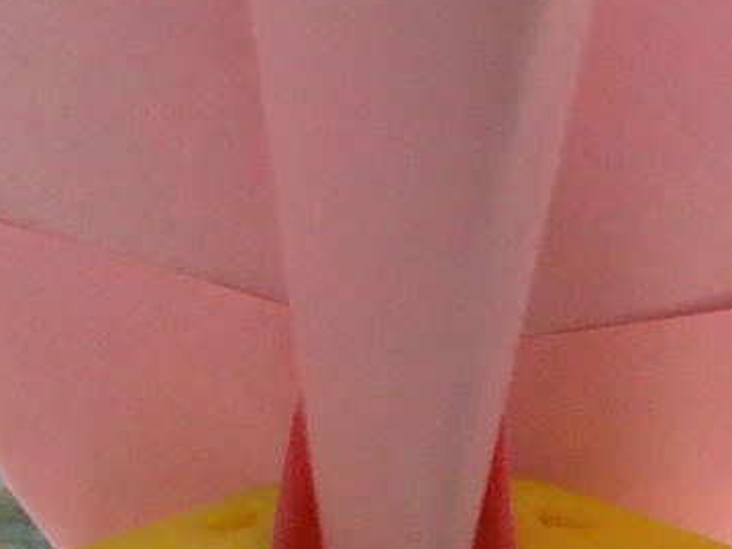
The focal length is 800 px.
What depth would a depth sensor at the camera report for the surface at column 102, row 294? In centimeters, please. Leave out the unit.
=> 8.2
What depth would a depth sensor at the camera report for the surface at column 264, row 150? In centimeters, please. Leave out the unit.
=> 7.7
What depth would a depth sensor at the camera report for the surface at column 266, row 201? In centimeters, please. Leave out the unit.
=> 7.9
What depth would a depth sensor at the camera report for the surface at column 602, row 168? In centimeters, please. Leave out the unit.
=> 7.6
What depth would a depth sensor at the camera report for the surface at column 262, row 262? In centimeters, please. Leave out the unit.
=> 8.1
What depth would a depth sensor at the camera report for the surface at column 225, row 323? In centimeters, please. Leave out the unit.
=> 8.4
